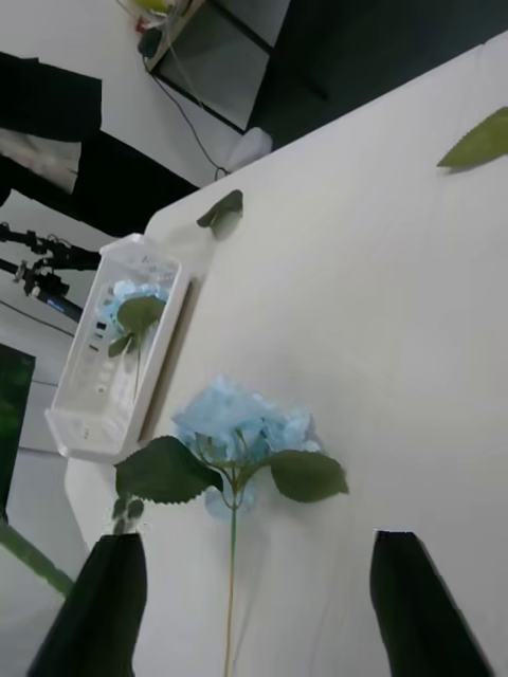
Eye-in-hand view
[request] What's the depth of the surface at (141,154) in this frame in inches? Number only.
[reply] 66.2
[request] Work out whether the blue flower at (132,302) or the surface at (399,153) is the more distant one.
[reply] blue flower at (132,302)
[request] Guess how far the surface at (269,79) is from the lens. I need it in inches. Number only.
[reply] 99.9
[request] From this vantage point, how far off is the surface at (41,78) in inches? Number only.
[reply] 49.4
[request] From the camera, how far is the surface at (158,399) in inches? Number only.
[reply] 26.9
